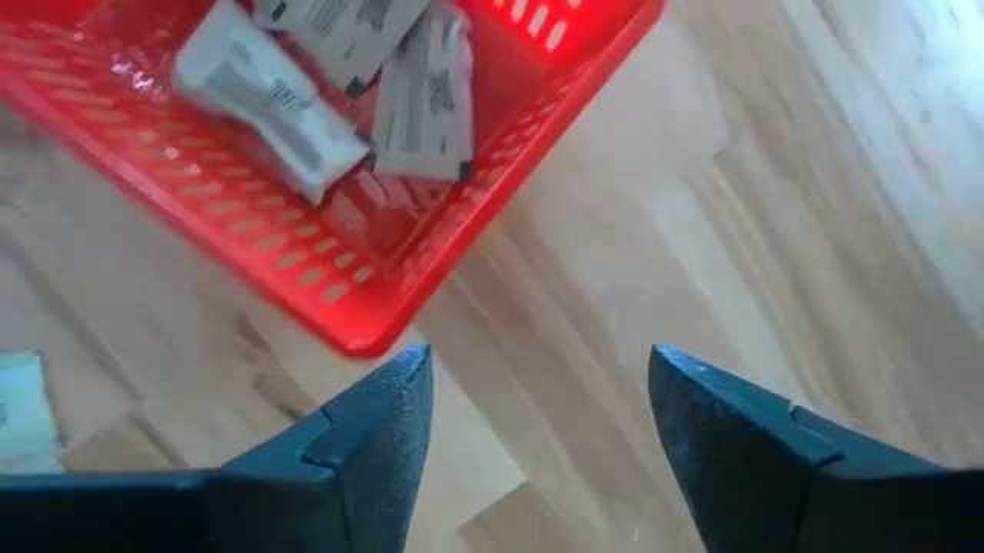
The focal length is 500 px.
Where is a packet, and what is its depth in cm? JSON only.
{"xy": [240, 79], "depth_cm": 15.6}
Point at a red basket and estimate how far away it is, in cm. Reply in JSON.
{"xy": [349, 261], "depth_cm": 15.7}
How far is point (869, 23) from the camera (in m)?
0.172
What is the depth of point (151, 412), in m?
0.171
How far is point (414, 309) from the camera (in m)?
0.115
